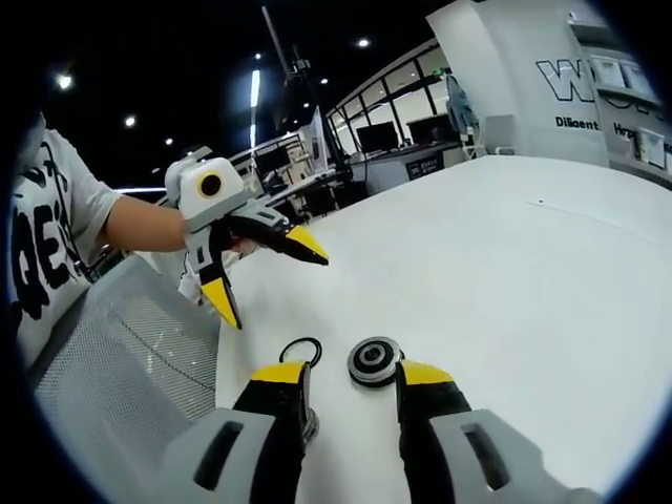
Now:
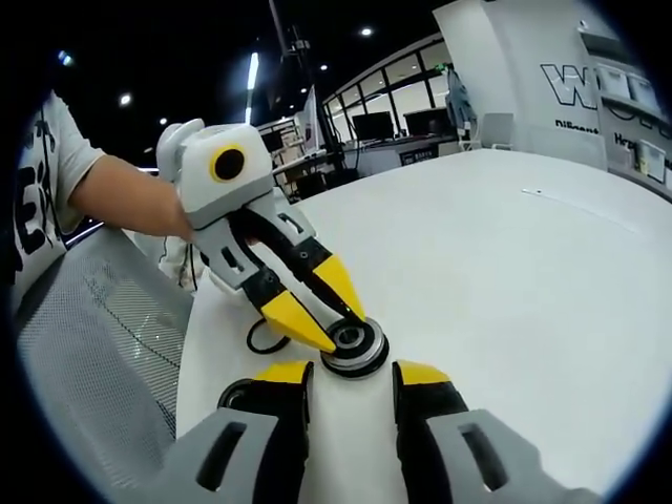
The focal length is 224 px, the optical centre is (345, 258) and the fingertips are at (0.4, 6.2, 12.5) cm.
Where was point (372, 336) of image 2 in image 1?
[391, 353]
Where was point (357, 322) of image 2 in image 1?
[379, 342]
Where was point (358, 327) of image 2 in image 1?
[380, 345]
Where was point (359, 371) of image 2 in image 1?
[379, 383]
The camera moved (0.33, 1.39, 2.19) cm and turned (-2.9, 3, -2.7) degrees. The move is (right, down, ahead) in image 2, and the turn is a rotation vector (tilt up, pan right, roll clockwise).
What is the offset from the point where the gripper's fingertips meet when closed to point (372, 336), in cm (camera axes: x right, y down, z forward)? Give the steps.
Match in image 1: (391, 353)
Lens distortion: small
With the camera's turn undone = (391, 353) rotated by (2.9, -3, 2.7) degrees = (374, 341)
Parallax in y = 341 - 336 = 5 px, too small to triangulate
Depth ~ 13.0 cm
Right of the camera ~ 1.6 cm
Down from the camera ~ 4.8 cm
From the fingertips = (right, down, depth) - fingertips = (1.6, 4.8, 13.0) - (0.4, 6.2, 12.5) = (1.2, -1.4, 0.5) cm
Is that point where the fingertips would close? maybe
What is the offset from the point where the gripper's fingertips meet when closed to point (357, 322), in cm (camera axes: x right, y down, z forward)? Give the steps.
Match in image 1: (379, 342)
Lens distortion: small
With the camera's turn undone = (379, 342) rotated by (2.9, -3, 2.7) degrees = (363, 330)
Parallax in y = 330 - 322 = 8 px, too small to triangulate
Depth ~ 14.0 cm
Right of the camera ~ 0.7 cm
Down from the camera ~ 4.2 cm
From the fingertips = (right, down, depth) - fingertips = (0.7, 4.2, 14.0) - (0.4, 6.2, 12.5) = (0.3, -2.0, 1.5) cm
Is that point where the fingertips would close? no
